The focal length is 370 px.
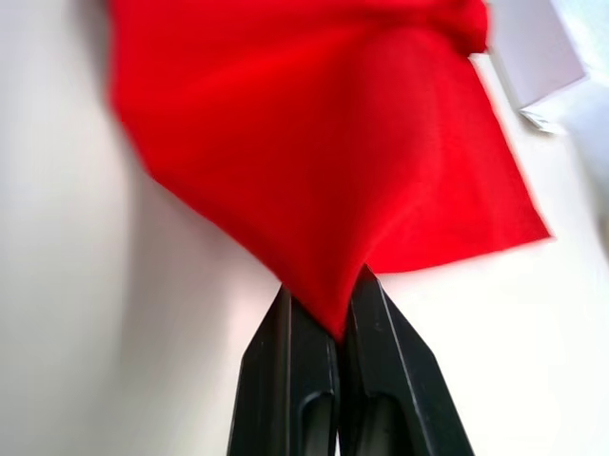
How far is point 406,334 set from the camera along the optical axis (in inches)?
2.52

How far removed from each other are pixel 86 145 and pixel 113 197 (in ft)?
0.064

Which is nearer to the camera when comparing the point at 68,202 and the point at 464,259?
the point at 68,202

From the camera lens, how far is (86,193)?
0.377 ft

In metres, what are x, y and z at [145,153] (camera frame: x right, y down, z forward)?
(-0.053, -0.024, 0.123)

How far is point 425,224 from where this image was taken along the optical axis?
0.196 meters

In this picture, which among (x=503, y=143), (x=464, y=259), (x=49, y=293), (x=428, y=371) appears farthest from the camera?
(x=503, y=143)

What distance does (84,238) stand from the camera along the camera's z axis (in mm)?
110

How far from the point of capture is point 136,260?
0.116 metres

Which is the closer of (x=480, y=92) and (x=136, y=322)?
(x=136, y=322)

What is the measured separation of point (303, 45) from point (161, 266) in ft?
0.417

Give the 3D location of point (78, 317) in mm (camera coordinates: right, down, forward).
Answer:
(-63, 26, 103)

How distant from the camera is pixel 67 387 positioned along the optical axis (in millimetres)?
96

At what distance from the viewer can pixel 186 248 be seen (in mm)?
125

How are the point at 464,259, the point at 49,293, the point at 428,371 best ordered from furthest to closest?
the point at 464,259 → the point at 49,293 → the point at 428,371

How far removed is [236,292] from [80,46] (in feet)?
0.338

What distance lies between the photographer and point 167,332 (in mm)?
113

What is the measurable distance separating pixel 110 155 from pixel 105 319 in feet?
0.177

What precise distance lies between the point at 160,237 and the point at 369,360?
87 millimetres

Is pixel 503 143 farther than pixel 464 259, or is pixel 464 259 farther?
pixel 503 143

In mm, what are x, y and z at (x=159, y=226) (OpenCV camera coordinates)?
(-48, 0, 123)

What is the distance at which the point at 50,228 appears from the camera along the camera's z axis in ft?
0.349

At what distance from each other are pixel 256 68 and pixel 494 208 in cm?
18.3
